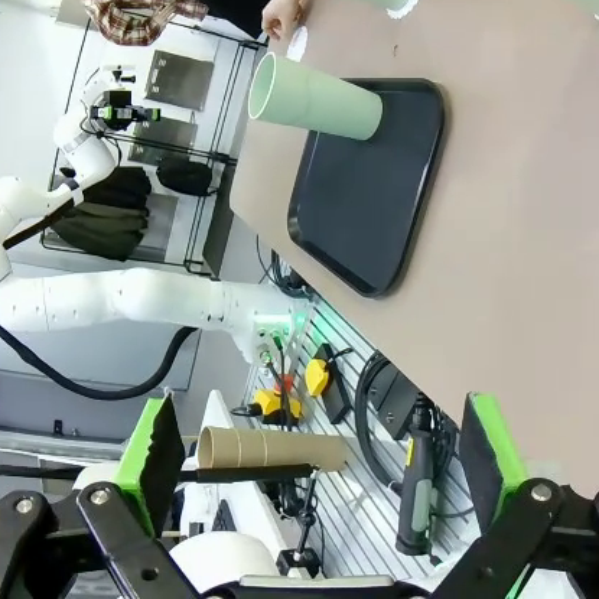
In this photo, of the tray at (360, 191) and the cup at (296, 94), the more distant one is the tray.
In the real world, the longest dimension of the cup at (296, 94) is about 17 centimetres.
The cup at (296, 94) measures 7 centimetres across.
